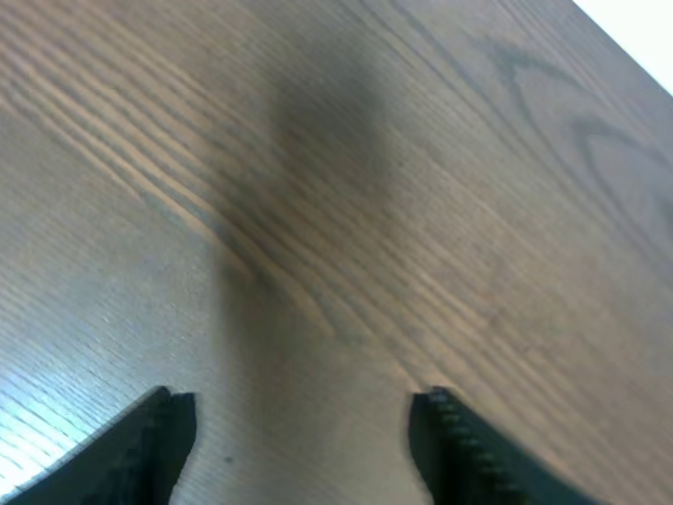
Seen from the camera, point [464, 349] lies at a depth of 12.3 in.
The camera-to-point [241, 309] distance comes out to 10.3 in.
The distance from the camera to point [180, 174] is 10.2 in.
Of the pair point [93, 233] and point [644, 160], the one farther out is point [644, 160].
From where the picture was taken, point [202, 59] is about 10.8 in away.
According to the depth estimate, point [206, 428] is 9.7 in from the camera.
